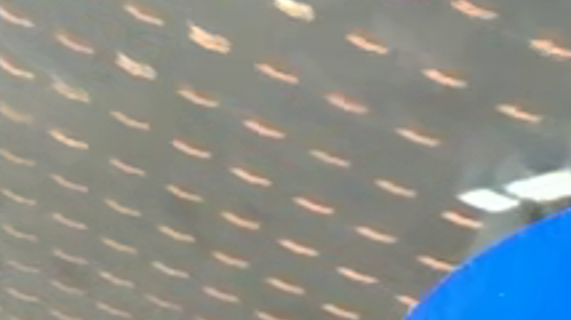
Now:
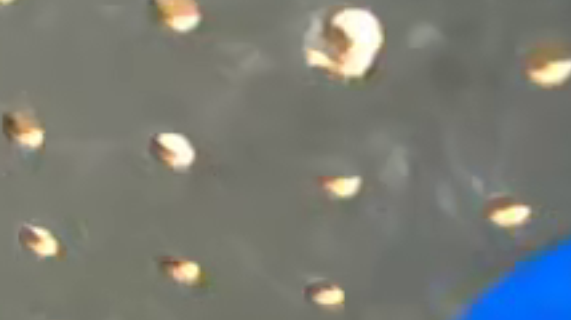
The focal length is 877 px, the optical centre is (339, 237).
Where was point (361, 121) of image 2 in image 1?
[385, 11]
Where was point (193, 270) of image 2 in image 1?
[281, 73]
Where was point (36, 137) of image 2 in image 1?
out of view
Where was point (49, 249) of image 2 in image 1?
[208, 42]
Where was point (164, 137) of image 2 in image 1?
out of view
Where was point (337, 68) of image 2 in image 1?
out of view
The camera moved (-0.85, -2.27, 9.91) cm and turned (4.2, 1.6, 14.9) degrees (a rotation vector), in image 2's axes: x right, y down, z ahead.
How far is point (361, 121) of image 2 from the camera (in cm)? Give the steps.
Match in image 1: (385, 11)
Lens distortion: small
Corrected for the turn = (385, 11) rotated by (-4.2, -1.6, -14.9) degrees = (310, 77)
Parallax in x = 310 - 361 = -51 px
Pixels from centre = 310 - 339 = -29 px
Depth = (focal length * move right - pixels from centre * move ahead) / parallax = (877 * (-0.85) - (-29) * 9.91) / (-51) = (-745.45 - (-287.39)) / (-51) = -458.06 / (-51) = 9.0 cm
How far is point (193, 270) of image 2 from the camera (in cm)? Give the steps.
Match in image 1: (281, 73)
Lens distortion: small
Corrected for the turn = (281, 73) rotated by (-4.2, -1.6, -14.9) degrees = (226, 161)
Parallax in y = 161 - 270 = -109 px
Pixels from centre = 161 - 237 = -76 px
Depth = (focal length * move down - pixels from centre * move ahead) / parallax = (877 * (-2.27) - (-76) * 9.91) / (-109) = (-1990.79 - (-753.16)) / (-109) = -1237.63 / (-109) = 11.4 cm
